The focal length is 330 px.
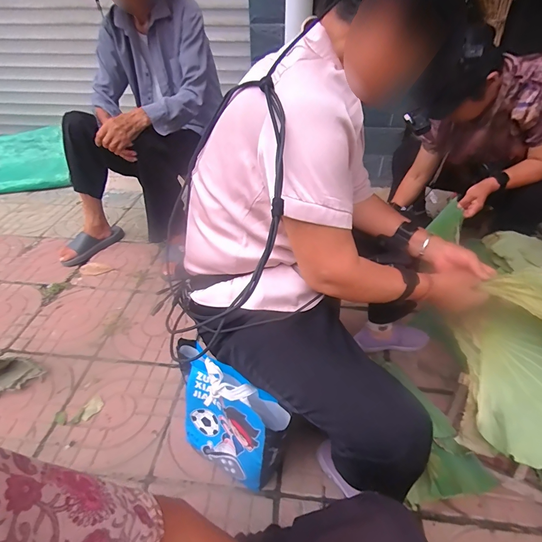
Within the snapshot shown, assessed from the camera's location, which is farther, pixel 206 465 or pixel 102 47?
pixel 102 47

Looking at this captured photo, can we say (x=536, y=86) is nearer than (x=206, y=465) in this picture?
No

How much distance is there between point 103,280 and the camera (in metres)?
1.302

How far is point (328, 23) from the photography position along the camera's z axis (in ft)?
1.704

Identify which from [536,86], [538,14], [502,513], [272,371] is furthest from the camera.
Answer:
[538,14]

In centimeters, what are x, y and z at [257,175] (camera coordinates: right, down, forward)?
(-2.1, -14.6, 50.5)

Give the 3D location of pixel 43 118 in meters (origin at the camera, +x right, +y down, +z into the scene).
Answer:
(-1.380, -0.926, 2.008)

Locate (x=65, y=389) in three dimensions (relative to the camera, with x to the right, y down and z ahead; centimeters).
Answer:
(-58.3, 33.8, 93.9)

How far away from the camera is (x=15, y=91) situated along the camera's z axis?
1.868 m

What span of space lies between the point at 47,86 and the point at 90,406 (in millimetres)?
1852

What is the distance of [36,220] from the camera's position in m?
1.612

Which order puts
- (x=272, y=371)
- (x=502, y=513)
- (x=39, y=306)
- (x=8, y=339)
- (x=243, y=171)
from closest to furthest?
(x=243, y=171)
(x=272, y=371)
(x=502, y=513)
(x=8, y=339)
(x=39, y=306)

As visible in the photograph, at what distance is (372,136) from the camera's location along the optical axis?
5.213 feet

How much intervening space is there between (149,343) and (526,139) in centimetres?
129.7

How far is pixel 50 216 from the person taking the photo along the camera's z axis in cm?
161.4

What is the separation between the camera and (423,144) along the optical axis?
1198 mm

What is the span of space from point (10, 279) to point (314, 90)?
4.544 feet

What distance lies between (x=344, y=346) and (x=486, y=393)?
295 millimetres

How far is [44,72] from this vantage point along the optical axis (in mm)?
1787

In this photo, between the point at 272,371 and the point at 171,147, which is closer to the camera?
the point at 272,371

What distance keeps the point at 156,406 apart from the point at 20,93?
6.559 feet

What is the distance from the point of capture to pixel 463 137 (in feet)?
3.495

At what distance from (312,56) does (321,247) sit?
0.262 m
